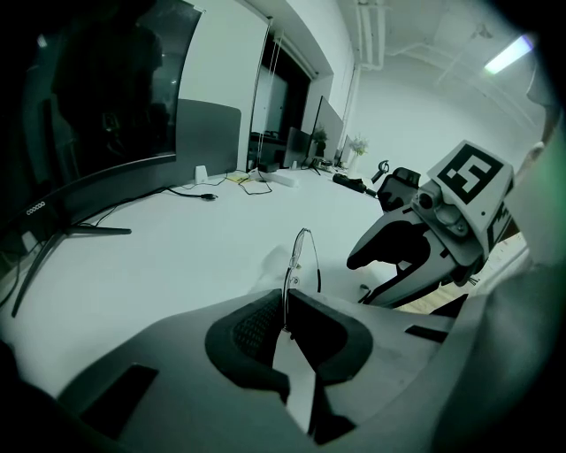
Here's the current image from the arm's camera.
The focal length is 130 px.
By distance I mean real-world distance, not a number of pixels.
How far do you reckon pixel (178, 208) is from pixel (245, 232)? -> 18.5 cm
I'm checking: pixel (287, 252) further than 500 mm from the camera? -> No
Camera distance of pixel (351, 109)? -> 185.4 cm
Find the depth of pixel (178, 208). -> 26.7 cm
